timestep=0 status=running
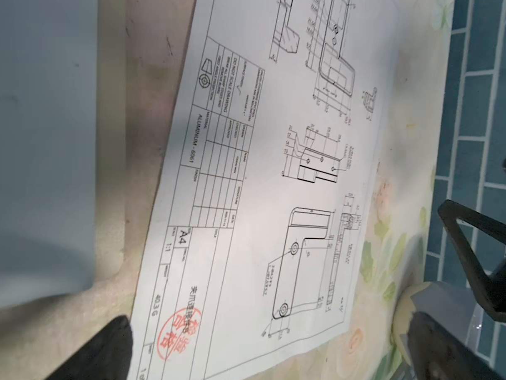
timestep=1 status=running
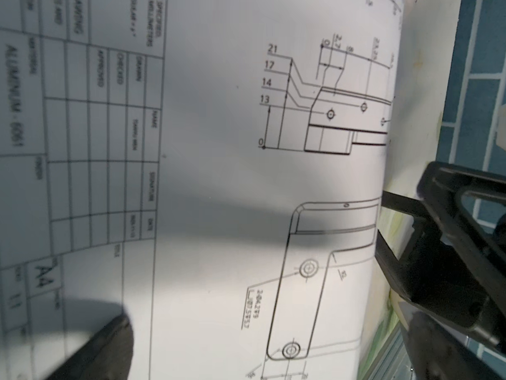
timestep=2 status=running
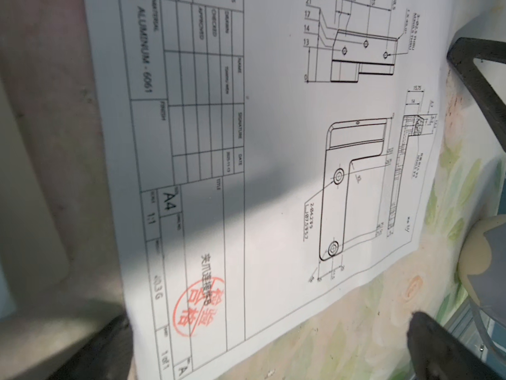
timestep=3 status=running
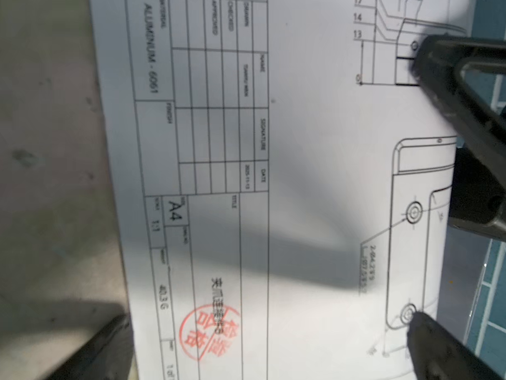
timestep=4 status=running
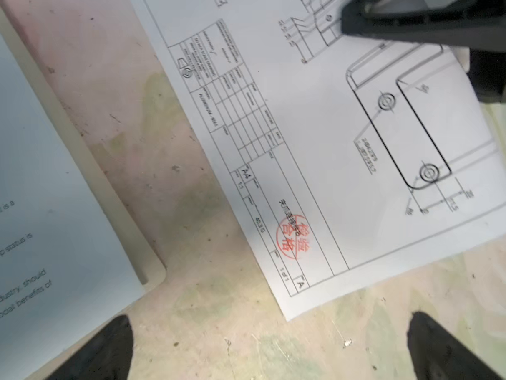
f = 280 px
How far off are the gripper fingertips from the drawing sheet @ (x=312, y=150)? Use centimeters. 10.1 cm
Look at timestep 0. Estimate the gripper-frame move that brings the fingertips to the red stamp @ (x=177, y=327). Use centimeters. 4.3 cm left, 4.0 cm down and 2.7 cm forward
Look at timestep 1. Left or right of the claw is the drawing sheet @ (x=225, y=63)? left
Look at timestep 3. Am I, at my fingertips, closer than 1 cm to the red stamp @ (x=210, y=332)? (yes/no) no
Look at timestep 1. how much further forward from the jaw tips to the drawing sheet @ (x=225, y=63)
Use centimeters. 3.5 cm
